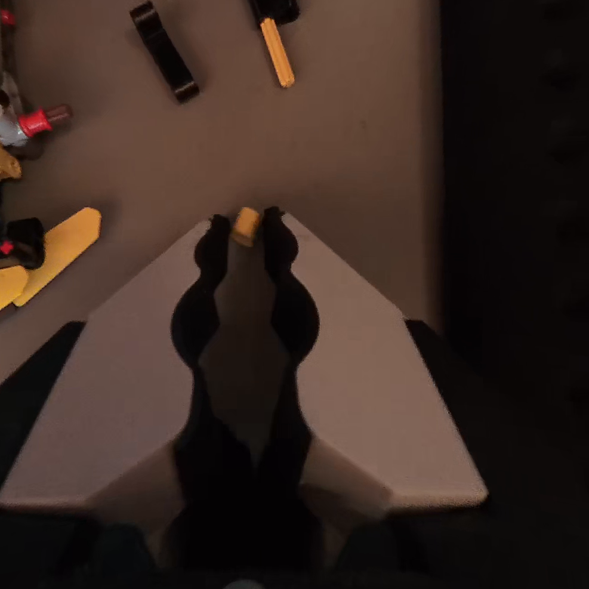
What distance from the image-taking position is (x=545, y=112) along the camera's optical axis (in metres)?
0.139

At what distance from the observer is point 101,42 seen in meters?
0.161

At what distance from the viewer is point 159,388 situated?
8.0cm

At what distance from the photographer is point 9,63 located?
0.159m

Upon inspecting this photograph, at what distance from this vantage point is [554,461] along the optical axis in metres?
0.074

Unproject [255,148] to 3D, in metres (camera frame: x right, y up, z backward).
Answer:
(-0.014, 0.049, -0.158)

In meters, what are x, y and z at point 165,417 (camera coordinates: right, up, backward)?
(-0.021, -0.019, -0.075)

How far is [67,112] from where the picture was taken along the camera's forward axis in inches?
5.59

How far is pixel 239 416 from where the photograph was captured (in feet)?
0.487

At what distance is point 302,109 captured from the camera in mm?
160

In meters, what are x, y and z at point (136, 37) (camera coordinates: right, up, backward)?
(-0.056, 0.091, -0.162)

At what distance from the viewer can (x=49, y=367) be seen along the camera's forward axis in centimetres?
8.2
